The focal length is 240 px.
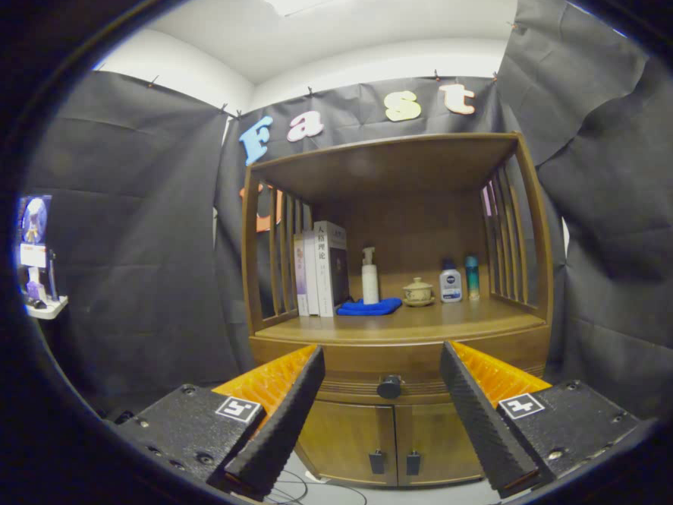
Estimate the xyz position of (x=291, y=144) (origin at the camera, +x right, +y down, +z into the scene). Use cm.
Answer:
(-27.9, -68.6, 124.0)

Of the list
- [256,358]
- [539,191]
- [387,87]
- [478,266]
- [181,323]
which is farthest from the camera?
[387,87]

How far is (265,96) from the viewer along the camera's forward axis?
1.61 metres

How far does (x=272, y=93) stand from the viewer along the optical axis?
5.225 ft

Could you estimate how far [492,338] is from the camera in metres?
0.30

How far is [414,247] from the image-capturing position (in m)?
0.68

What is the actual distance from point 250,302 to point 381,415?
33.4 cm

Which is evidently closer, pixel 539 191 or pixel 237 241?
pixel 539 191

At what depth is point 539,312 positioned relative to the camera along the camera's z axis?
0.982ft

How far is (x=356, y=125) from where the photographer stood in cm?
115.7

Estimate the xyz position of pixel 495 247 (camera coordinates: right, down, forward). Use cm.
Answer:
(42.6, -1.5, 55.8)

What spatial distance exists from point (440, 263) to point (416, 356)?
0.40 m

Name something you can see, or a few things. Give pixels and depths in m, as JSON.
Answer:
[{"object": "white pump bottle", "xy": [369, 276], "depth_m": 0.679}, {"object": "countertop stand books", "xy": [320, 269], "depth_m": 0.605}, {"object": "small lidded pot", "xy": [417, 291], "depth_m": 0.598}, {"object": "blue cloth", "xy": [368, 307], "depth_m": 0.580}, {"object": "shut drawer", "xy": [353, 385], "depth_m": 0.360}]

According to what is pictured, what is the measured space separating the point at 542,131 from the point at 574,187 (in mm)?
360

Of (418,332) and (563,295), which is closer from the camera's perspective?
(418,332)

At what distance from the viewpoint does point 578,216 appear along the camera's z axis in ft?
2.00

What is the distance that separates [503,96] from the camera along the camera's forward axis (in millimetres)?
849

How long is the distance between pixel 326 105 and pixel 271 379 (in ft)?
5.18
